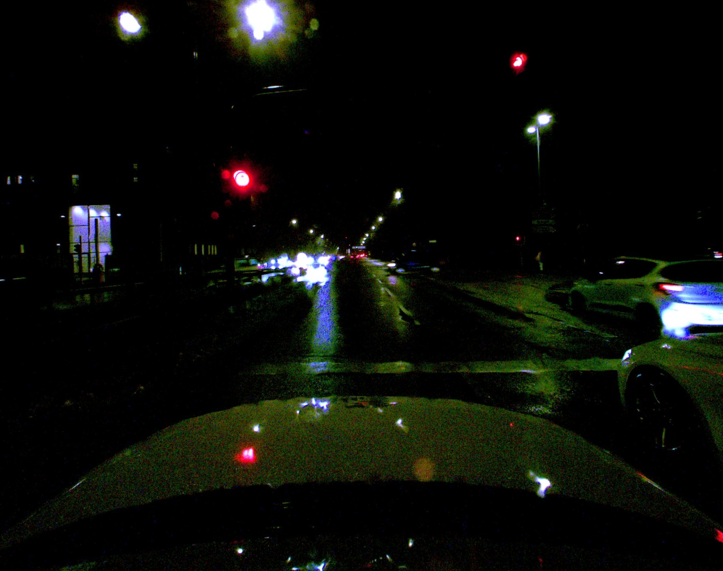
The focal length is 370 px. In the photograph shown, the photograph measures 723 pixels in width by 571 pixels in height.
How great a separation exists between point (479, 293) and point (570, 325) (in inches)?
240

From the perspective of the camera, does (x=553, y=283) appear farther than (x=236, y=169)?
Yes

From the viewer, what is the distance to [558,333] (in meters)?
7.37

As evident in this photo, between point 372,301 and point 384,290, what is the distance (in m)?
3.37

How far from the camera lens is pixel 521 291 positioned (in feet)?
47.9

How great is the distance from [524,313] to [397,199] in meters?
47.8

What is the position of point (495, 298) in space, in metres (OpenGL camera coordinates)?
(4.45, -0.43, -12.64)

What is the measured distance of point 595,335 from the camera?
706 centimetres

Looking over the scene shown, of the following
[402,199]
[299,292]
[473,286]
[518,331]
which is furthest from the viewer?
[402,199]

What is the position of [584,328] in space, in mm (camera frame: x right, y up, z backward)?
(4526, -843, -7794)

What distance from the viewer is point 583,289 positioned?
9.06 metres

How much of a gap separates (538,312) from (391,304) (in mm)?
4058

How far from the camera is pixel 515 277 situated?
70.0 feet

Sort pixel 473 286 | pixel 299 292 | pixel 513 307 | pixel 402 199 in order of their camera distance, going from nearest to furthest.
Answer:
pixel 513 307, pixel 299 292, pixel 473 286, pixel 402 199

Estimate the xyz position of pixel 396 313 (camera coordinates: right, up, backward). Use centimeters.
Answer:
(92, -72, -1008)

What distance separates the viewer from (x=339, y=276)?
4242 cm

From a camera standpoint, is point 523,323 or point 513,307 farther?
point 513,307

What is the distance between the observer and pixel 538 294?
13.5 meters

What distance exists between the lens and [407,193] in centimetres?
5780

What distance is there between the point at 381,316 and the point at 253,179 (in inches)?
181

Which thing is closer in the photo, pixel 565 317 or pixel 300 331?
pixel 300 331

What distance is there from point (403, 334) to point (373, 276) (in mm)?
18802

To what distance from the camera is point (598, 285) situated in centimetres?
849
